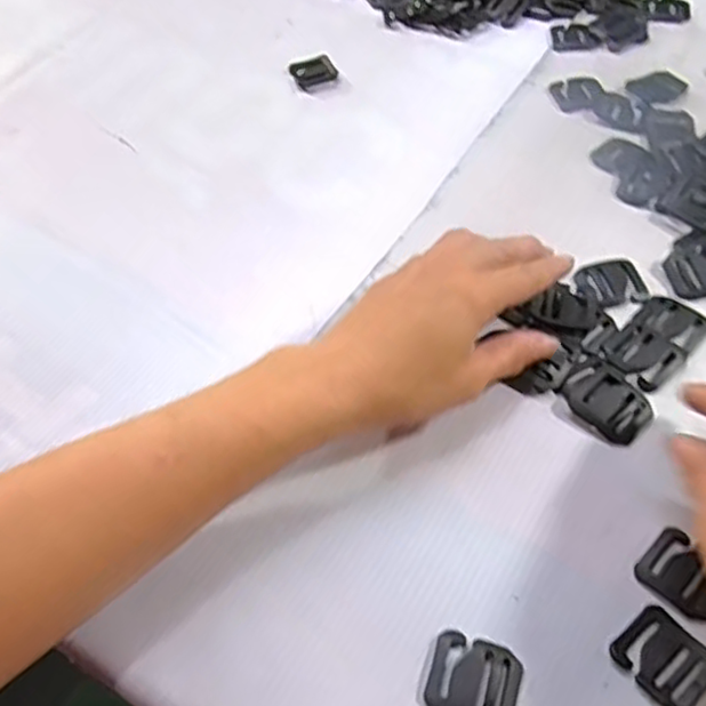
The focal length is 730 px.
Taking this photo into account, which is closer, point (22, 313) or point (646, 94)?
point (22, 313)

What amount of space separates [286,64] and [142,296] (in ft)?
0.740

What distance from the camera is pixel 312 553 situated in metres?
0.319

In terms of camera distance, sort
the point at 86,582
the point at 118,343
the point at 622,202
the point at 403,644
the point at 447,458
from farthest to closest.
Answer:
1. the point at 622,202
2. the point at 118,343
3. the point at 447,458
4. the point at 403,644
5. the point at 86,582

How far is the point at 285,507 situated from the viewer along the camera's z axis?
1.084 ft

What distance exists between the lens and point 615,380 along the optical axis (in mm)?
356

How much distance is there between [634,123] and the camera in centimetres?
47.7

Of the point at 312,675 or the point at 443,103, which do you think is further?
the point at 443,103

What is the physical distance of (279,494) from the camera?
334mm

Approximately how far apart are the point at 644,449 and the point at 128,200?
33.2cm

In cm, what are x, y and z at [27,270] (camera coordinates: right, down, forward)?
(-18.9, -4.8, 42.1)

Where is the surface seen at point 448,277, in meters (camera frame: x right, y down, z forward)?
(0.043, -0.034, 0.324)

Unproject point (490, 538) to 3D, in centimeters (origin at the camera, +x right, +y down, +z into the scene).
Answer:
(6.1, 8.2, 32.1)

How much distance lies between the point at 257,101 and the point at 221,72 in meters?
0.045

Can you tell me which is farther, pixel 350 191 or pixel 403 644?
pixel 350 191

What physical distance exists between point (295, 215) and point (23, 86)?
9.83 inches

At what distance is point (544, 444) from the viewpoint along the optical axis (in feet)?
1.140

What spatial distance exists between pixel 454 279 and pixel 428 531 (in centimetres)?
11.4

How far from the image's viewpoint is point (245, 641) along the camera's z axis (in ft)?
0.978

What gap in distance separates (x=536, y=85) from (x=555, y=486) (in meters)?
0.307

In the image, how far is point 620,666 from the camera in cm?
28.7

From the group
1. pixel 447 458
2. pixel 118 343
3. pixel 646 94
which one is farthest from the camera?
pixel 646 94

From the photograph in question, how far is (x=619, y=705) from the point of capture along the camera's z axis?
279 millimetres
